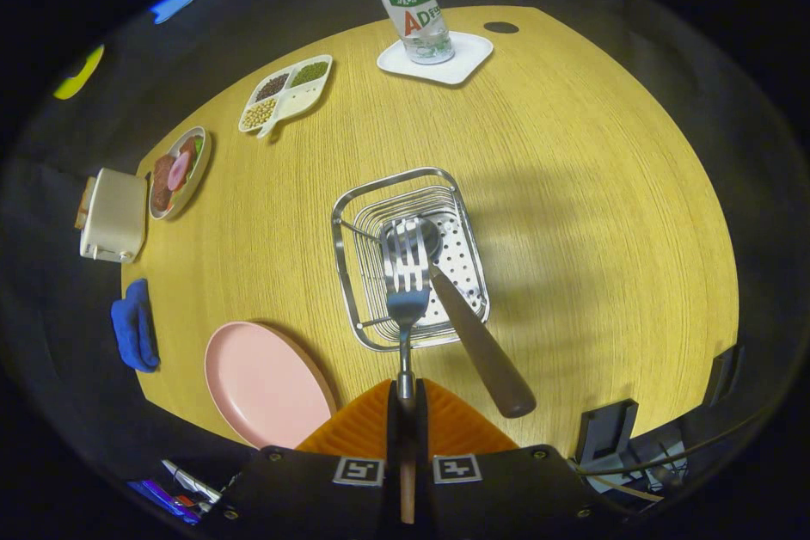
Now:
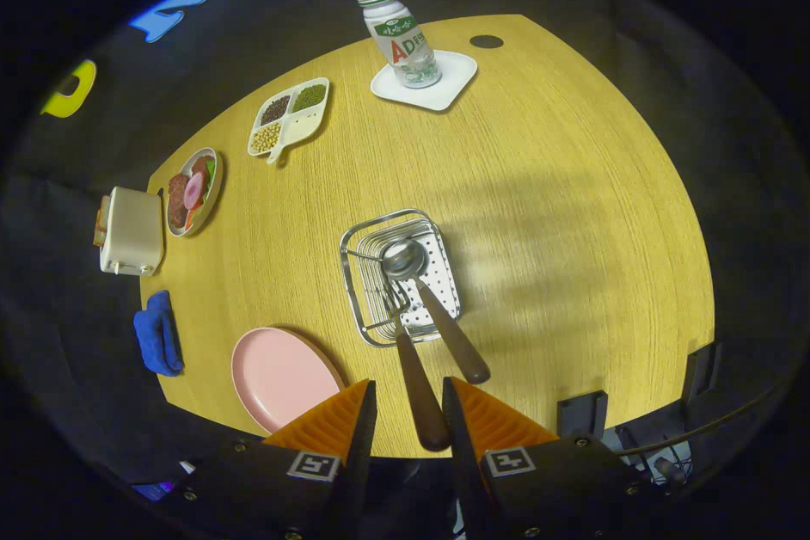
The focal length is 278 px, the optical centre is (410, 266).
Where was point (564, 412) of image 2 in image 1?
[590, 424]
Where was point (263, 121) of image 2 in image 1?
[258, 98]
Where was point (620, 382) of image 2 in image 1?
[649, 389]
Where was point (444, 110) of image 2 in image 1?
[459, 84]
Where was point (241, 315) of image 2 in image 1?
[218, 307]
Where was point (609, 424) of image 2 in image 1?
[633, 434]
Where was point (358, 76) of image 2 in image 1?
[364, 54]
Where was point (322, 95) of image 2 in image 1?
[324, 71]
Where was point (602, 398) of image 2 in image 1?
[632, 407]
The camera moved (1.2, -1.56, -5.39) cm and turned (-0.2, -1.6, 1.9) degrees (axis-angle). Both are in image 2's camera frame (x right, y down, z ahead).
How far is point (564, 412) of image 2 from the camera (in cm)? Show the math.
In image 1: (590, 424)
Lens distortion: too large to triangulate
Estimated depth ≈ 22.7 cm
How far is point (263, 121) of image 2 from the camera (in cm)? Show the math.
In image 1: (258, 98)
Lens distortion: too large to triangulate
Estimated depth ≈ 39.8 cm
